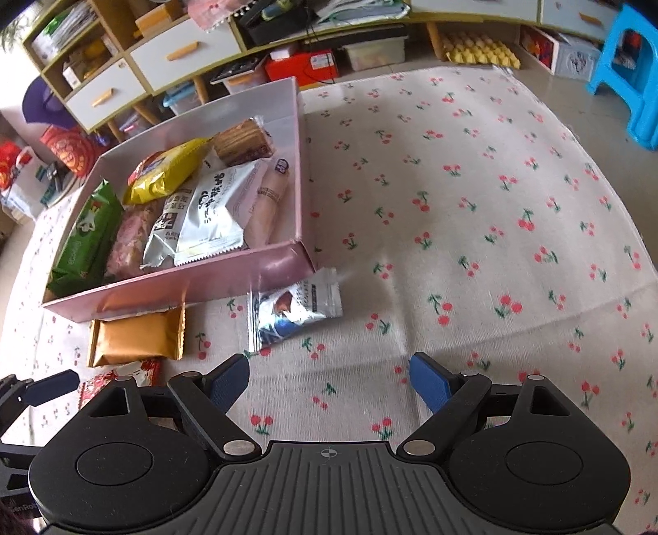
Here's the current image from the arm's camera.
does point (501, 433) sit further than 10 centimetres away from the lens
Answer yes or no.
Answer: No.
